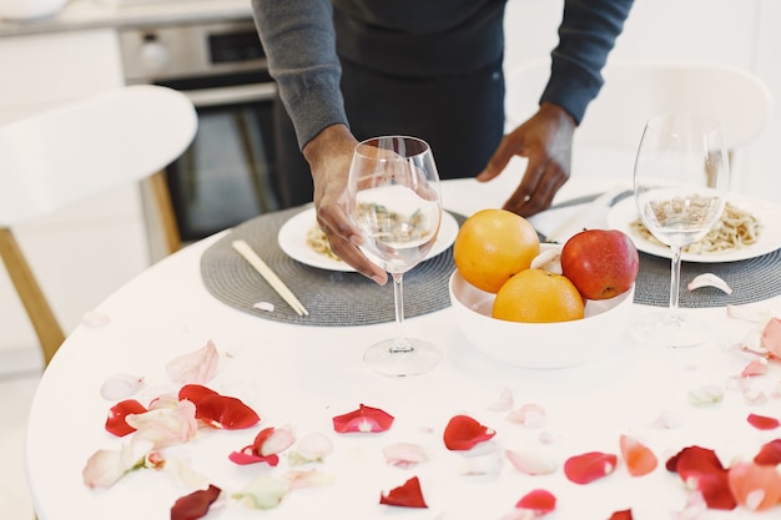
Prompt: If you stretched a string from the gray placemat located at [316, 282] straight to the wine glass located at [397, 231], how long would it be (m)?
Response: Approx. 0.26 metres

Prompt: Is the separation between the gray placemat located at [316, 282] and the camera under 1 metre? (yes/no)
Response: No

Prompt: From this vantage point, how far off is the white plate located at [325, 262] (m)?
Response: Approx. 1.62 metres

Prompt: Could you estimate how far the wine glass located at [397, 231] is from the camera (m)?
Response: Approx. 1.38 metres

